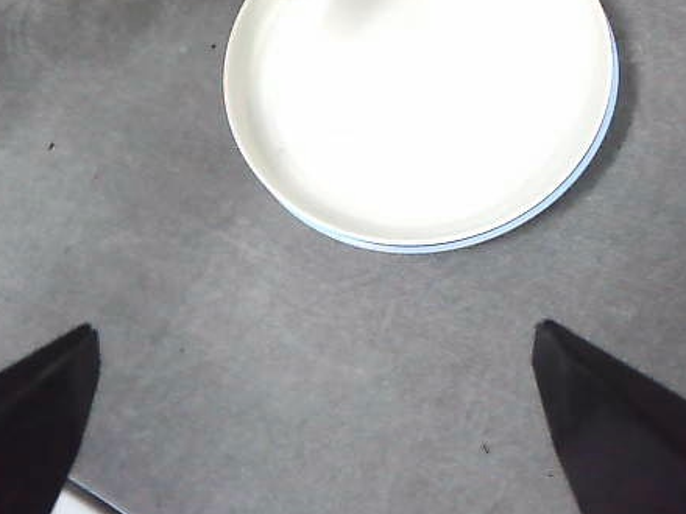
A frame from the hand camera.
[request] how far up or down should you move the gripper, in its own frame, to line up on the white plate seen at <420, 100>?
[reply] down 1.2 in
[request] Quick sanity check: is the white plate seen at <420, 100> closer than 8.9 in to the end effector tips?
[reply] nope
